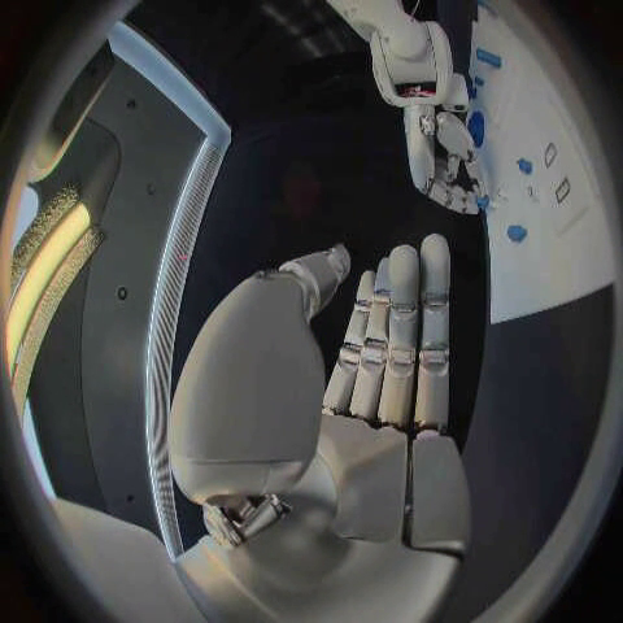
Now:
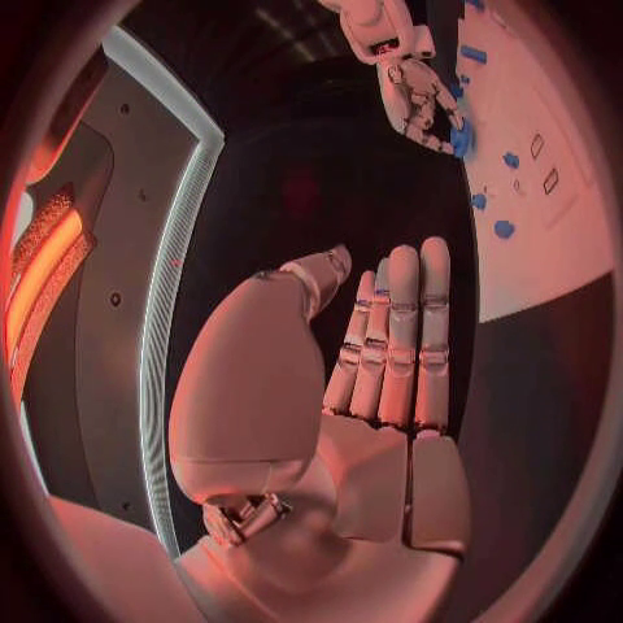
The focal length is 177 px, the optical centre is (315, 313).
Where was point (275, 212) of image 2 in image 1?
[284, 209]
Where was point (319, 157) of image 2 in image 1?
[328, 154]
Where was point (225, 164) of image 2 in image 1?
[231, 160]
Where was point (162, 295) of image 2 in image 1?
[169, 291]
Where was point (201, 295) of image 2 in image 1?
[208, 291]
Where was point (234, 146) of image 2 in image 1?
[241, 142]
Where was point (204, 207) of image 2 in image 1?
[211, 203]
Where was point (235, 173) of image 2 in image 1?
[242, 169]
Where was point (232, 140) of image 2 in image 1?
[240, 136]
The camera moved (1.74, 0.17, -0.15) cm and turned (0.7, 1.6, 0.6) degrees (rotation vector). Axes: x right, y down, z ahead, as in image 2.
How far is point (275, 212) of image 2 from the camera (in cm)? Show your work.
Match in image 1: (284, 209)
Lens distortion: too large to triangulate
Estimated depth ≈ 91.2 cm
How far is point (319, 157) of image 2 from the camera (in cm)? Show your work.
Match in image 1: (328, 154)
Lens distortion: too large to triangulate
Estimated depth ≈ 86.8 cm
